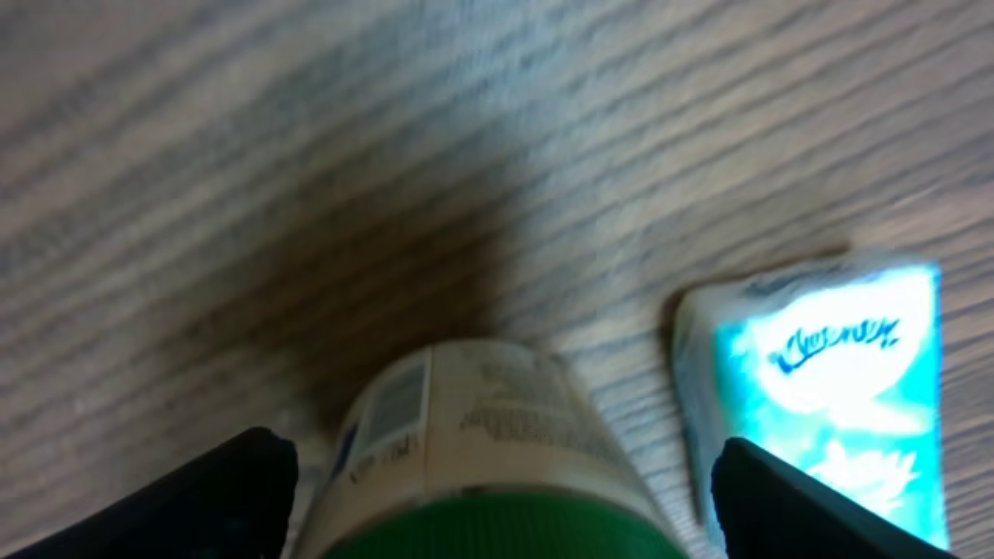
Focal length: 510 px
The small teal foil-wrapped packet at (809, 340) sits 71 mm from the gripper's fingertips.
